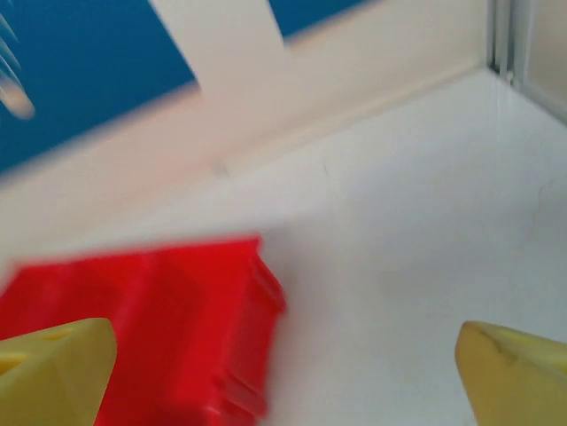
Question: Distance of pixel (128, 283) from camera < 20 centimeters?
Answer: No.

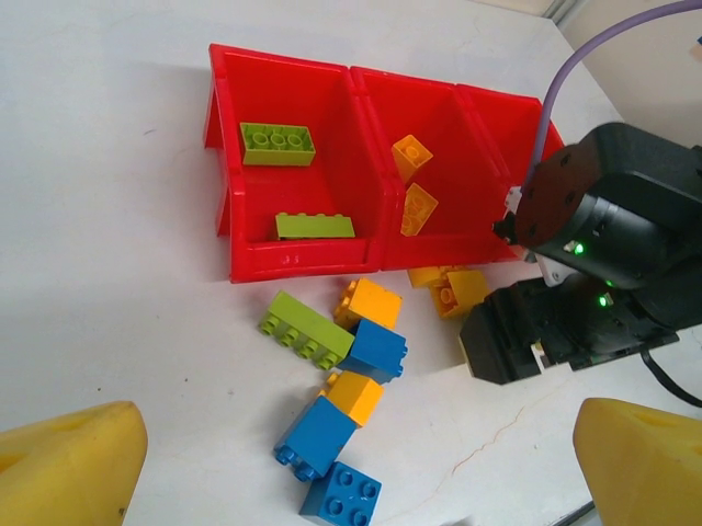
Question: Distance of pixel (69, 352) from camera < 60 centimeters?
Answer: Yes.

